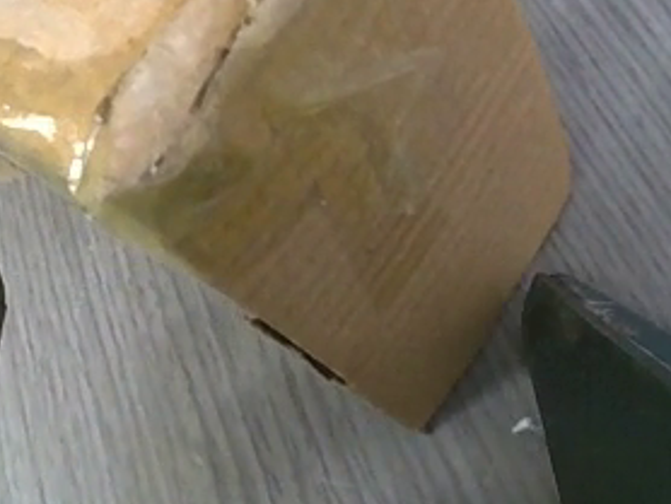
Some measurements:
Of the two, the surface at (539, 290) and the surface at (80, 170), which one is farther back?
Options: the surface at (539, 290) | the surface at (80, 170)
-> the surface at (539, 290)
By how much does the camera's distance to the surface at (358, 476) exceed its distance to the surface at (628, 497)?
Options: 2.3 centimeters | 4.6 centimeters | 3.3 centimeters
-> 4.6 centimeters
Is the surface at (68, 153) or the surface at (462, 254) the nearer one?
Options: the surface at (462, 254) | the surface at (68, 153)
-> the surface at (68, 153)
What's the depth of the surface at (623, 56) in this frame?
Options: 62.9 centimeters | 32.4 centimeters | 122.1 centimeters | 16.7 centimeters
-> 16.7 centimeters
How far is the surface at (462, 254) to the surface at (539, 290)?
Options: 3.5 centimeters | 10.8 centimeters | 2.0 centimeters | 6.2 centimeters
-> 2.0 centimeters
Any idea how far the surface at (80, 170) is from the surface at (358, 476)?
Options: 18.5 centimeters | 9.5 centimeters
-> 9.5 centimeters
